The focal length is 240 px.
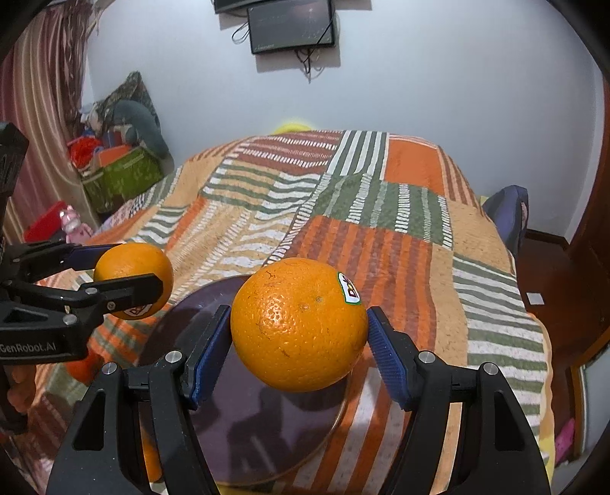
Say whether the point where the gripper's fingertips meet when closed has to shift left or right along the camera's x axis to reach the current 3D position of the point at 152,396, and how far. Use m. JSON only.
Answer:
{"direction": "left", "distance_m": 0.044}

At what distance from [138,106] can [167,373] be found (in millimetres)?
1655

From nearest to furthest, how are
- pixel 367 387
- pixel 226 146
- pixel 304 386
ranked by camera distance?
pixel 304 386 < pixel 367 387 < pixel 226 146

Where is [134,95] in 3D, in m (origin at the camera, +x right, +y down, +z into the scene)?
(-1.049, -1.003, 0.972)

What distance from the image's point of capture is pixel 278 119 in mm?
1079

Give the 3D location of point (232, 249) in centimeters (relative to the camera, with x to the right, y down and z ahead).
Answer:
(-9.0, -0.5, 31.6)

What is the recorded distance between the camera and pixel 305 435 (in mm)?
120

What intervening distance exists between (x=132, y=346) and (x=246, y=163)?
358 mm

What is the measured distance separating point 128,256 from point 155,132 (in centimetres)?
150.5

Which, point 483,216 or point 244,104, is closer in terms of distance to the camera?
point 483,216

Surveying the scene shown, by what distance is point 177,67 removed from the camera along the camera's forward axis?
91.6cm

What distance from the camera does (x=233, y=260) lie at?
0.290 metres

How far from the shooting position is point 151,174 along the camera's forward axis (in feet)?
4.273

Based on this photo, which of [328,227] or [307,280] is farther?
[328,227]

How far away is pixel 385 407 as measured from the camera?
0.444 feet

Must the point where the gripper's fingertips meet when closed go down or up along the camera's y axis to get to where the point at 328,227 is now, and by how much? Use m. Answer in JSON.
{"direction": "up", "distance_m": 0.069}

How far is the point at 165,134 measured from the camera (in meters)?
1.239

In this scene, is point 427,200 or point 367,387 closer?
point 367,387

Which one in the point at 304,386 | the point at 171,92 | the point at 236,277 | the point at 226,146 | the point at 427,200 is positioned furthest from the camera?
the point at 171,92

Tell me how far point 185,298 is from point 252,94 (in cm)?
117.2

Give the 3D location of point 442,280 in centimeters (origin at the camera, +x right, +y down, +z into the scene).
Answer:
(17.1, 3.3, 24.1)

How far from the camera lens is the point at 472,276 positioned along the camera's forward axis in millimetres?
241

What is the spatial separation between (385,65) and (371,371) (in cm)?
117.8

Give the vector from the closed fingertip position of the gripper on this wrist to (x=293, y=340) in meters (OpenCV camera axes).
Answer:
(-0.003, -0.004, -0.046)

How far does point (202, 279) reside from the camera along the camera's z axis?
268 mm

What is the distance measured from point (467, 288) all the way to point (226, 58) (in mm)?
1369

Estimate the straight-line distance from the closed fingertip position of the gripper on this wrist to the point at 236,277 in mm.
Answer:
128
